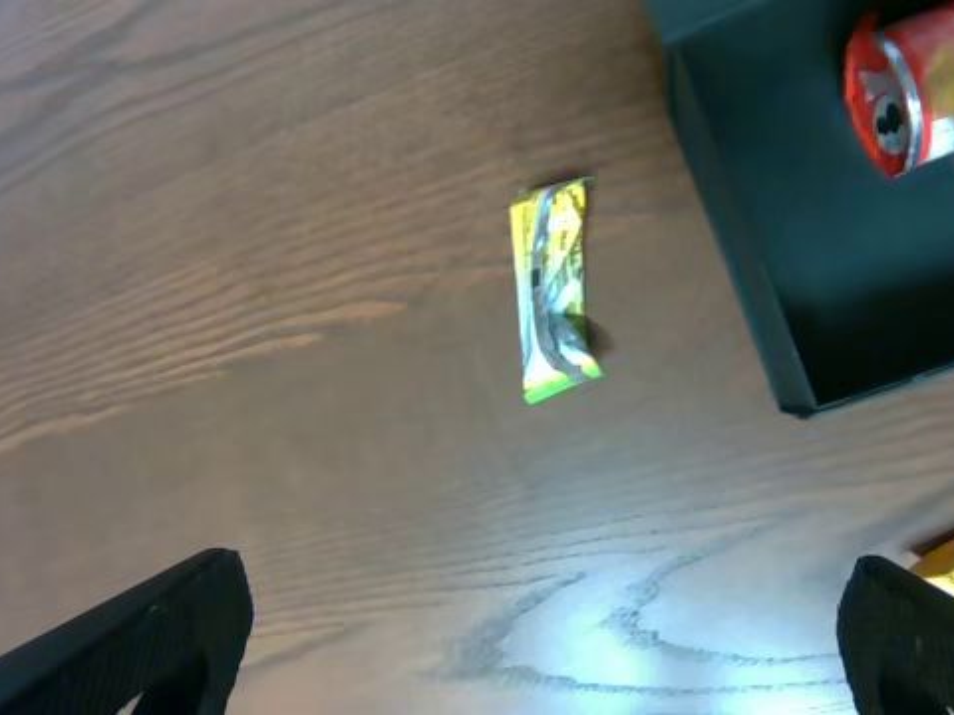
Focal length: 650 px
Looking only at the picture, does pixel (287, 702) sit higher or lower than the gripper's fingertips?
Lower
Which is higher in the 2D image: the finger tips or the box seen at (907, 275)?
The box seen at (907, 275)
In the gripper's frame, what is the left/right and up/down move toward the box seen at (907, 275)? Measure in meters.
Right: 0.193 m, down: 0.037 m
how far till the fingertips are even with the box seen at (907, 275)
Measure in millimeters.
About 251 mm
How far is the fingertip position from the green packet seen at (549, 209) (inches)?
About 11.1 in
